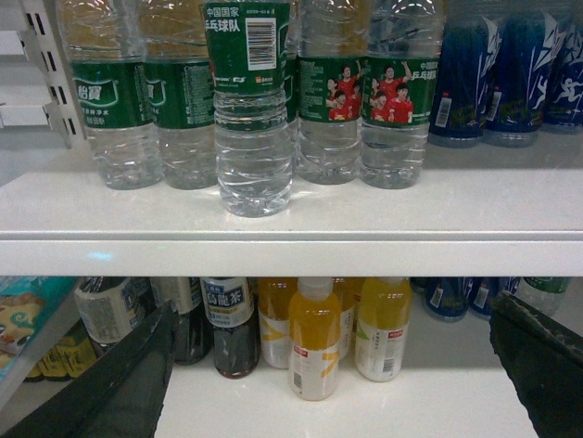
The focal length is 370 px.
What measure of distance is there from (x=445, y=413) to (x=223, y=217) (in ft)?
1.279

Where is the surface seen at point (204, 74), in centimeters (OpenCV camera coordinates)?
(-7.5, -12.5, 32.3)

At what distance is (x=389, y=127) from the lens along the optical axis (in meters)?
0.331

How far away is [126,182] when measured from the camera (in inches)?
14.39

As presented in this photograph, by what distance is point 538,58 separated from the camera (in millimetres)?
425

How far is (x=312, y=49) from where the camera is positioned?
1.034 feet

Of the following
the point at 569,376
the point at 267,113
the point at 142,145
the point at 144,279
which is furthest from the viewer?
the point at 144,279

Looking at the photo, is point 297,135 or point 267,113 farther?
point 297,135

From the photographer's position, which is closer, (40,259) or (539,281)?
(40,259)

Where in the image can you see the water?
(254, 106)

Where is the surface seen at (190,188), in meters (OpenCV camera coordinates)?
(-0.099, -0.029, 0.366)

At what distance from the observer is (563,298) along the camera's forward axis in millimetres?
648

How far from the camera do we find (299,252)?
28.9cm

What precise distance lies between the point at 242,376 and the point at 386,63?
434 mm

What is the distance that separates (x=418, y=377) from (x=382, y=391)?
60mm

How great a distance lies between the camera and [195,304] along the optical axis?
50.3 cm

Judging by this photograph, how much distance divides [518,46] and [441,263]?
30.9 cm

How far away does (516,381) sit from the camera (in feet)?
0.294
